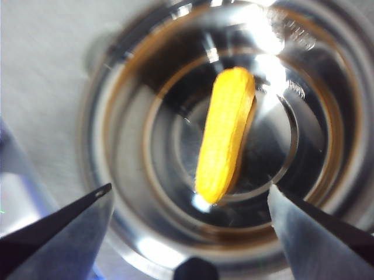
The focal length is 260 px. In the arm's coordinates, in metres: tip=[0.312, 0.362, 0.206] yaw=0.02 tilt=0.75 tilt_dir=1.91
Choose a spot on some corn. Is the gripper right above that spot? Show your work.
Corn: pixel (225, 135)
Where the gripper would land: (229, 209)
Gap right in the picture ≈ 0.004 m
Gap up in the picture ≈ 0.062 m
Picture right, in the arm's axes = (cos(yaw), sin(yaw)) = (cos(0.02), sin(0.02)) = (1.000, 0.020)
Picture up, in the arm's axes = (-sin(yaw), cos(yaw)) = (-0.020, 1.000)
Move = gap right * picture right + gap up * picture up = 0.004 * (1.000, 0.020) + 0.062 * (-0.020, 1.000) = (0.003, 0.062) m
Goal = tip + move = (0.312, 0.362) + (0.003, 0.062) = (0.315, 0.424) m
Distance to move = sqrt(0.003^2 + 0.062^2) = 0.062 m
Lined up (within 0.02 m)? 0.062 >= 0.02, so no
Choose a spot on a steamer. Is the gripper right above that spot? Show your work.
Steamer: pixel (116, 145)
Where the gripper would land: (229, 209)
Gap right in the picture ≈ -0.093 m
Gap up in the picture ≈ 0.052 m
Picture right, in the arm's axes = (cos(yaw), sin(yaw)) = (cos(0.02), sin(0.02)) = (1.000, 0.020)
Picture up, in the arm's axes = (-sin(yaw), cos(yaw)) = (-0.020, 1.000)
Move = gap right * picture right + gap up * picture up = -0.093 * (1.000, 0.020) + 0.052 * (-0.020, 1.000) = (-0.094, 0.050) m
Goal = tip + move = (0.312, 0.362) + (-0.094, 0.050) = (0.218, 0.412) m
Distance to move = sqrt((-0.094)^2 + 0.050^2) = 0.106 m
Lined up (within 0.02 m)? 0.106 >= 0.02, so no
